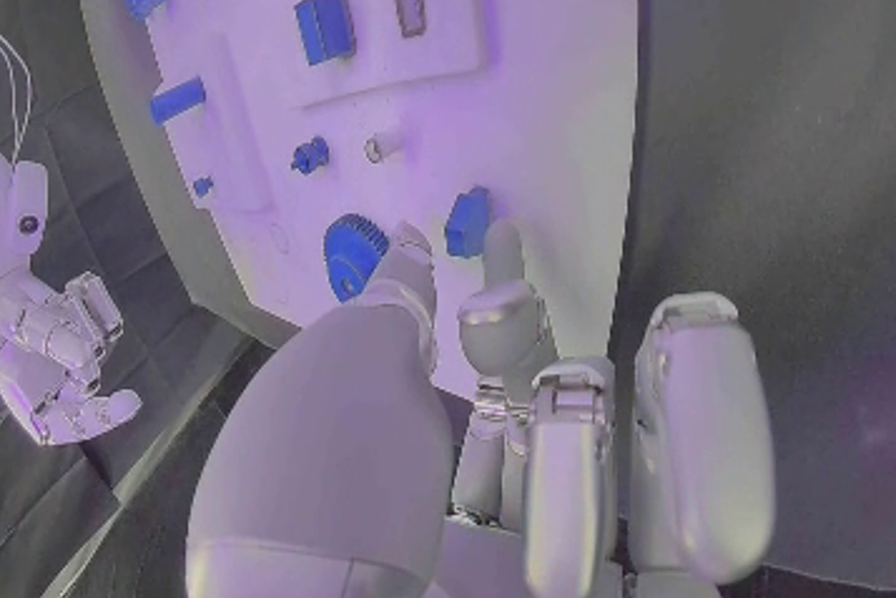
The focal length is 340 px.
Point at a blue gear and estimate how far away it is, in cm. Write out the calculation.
Position in the image: (355, 247)
Edge pixels: (331, 283), (368, 220)
Size in pixels = √((368 − 331)² + (283 − 220)²) = 73 px
Real size ≈ 4.3 cm
Depth = focal length × real size ÷ size in pixels = 340 × 4.3 ÷ 73 = 20.0 cm
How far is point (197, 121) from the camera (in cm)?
21.3
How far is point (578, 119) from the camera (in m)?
0.105
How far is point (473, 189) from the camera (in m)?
0.139
